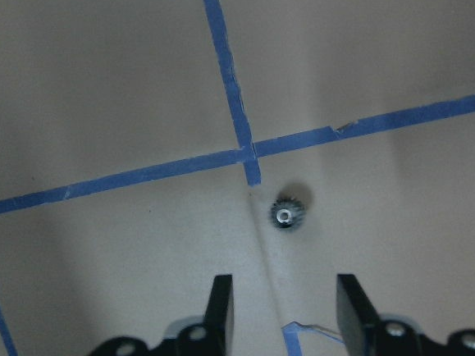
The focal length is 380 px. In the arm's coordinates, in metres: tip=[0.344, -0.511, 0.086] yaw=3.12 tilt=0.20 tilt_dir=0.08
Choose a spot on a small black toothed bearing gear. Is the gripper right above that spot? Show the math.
Small black toothed bearing gear: at (288, 210)
Going straight down, the gripper lands at: (301, 228)
Gap right in the picture ≈ -0.008 m
Gap up in the picture ≈ 0.012 m
Picture right, in the arm's axes = (cos(yaw), sin(yaw)) = (cos(3.12), sin(3.12)) = (-1.000, 0.022)
Picture up, in the arm's axes = (-sin(yaw), cos(yaw)) = (-0.022, -1.000)
Move = gap right × picture right + gap up × picture up = -0.008 × (-1.000, 0.022) + 0.012 × (-0.022, -1.000) = (0.008, -0.012) m
Target = tip + move = (0.344, -0.511) + (0.008, -0.012) = (0.352, -0.523) m
Distance to move = √(0.008² + (-0.012)²) = 0.014 m
Lined up (within 0.02 m)? 0.014 < 0.02, so yes
